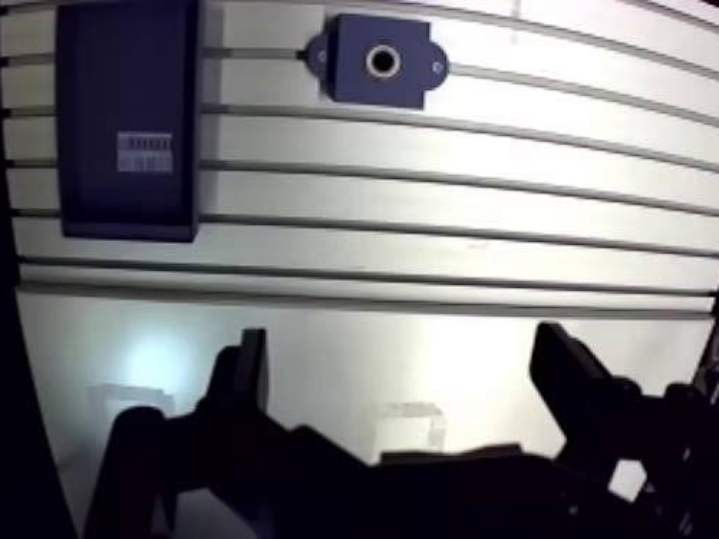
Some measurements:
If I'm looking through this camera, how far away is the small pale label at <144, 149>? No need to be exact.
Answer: 45 cm.
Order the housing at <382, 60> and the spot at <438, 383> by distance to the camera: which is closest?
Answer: The housing at <382, 60>.
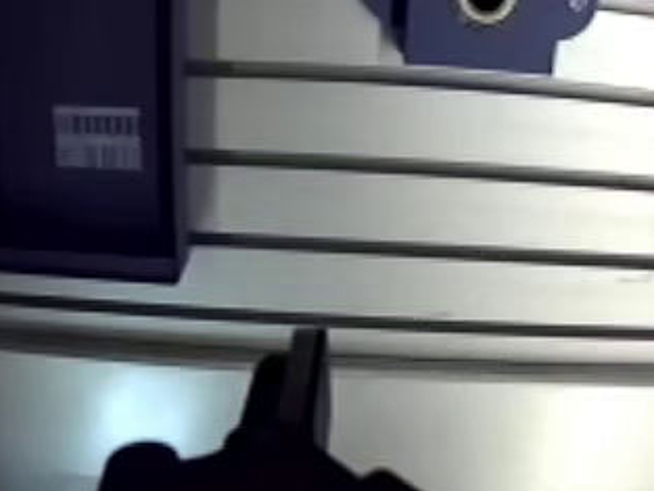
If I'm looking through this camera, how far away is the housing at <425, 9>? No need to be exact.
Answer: 37 cm.
